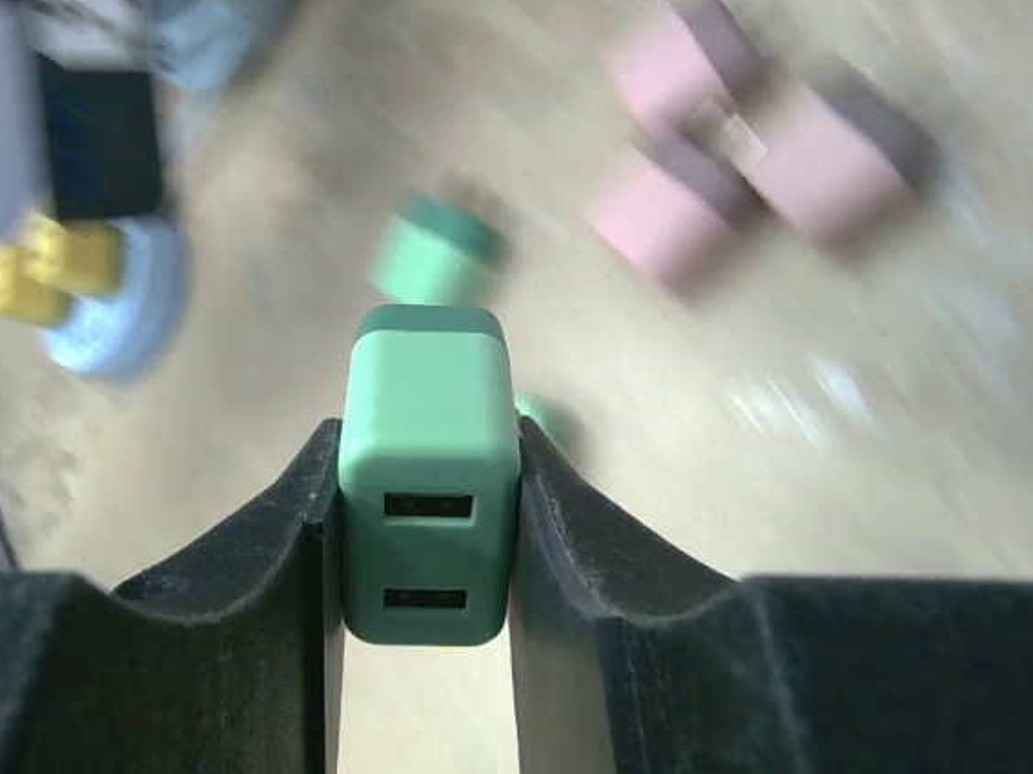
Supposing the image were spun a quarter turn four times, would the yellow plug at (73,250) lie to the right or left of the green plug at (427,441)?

Left.

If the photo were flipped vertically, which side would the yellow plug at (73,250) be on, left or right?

Left.

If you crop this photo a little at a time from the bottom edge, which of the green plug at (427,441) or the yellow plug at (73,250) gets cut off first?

The green plug.

